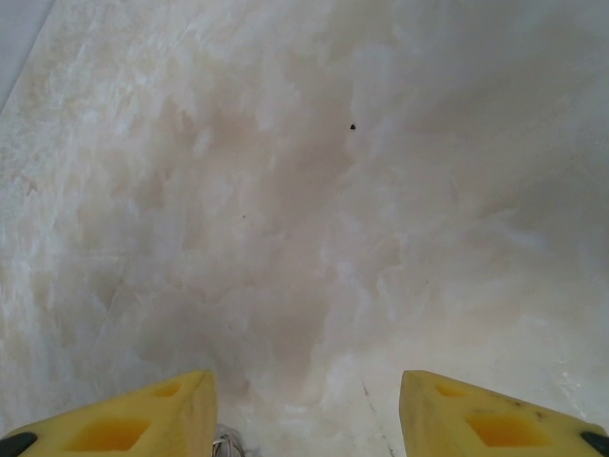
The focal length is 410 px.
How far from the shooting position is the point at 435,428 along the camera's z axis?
6.9 cm

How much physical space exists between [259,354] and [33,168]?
0.317 metres

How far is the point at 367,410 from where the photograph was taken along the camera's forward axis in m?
0.159

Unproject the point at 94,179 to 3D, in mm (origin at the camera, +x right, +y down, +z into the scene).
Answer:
(-156, -36, 302)

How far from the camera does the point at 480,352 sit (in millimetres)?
132

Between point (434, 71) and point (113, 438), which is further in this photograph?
point (434, 71)

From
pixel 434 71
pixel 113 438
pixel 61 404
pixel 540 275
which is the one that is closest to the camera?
pixel 113 438

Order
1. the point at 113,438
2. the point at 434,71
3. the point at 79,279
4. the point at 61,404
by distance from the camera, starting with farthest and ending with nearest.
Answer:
the point at 61,404
the point at 79,279
the point at 434,71
the point at 113,438

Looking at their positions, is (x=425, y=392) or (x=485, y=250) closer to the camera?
(x=425, y=392)

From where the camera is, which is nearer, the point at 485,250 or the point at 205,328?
the point at 485,250

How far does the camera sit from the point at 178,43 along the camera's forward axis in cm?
23.5

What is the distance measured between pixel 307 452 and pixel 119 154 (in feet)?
0.727

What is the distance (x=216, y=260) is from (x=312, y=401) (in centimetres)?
8.7

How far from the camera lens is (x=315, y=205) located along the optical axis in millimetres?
175

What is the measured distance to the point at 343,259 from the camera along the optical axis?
6.52 inches

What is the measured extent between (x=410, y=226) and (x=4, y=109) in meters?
0.471

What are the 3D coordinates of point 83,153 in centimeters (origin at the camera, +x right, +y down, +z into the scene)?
(-17.1, -5.8, 31.4)

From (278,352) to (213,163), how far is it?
0.336 feet

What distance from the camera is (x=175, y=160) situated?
237mm

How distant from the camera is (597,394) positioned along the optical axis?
0.113 m

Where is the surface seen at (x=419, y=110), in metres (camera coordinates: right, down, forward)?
(0.041, -0.042, 0.146)

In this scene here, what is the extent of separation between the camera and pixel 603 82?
11.2cm

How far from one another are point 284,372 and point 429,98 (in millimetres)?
131
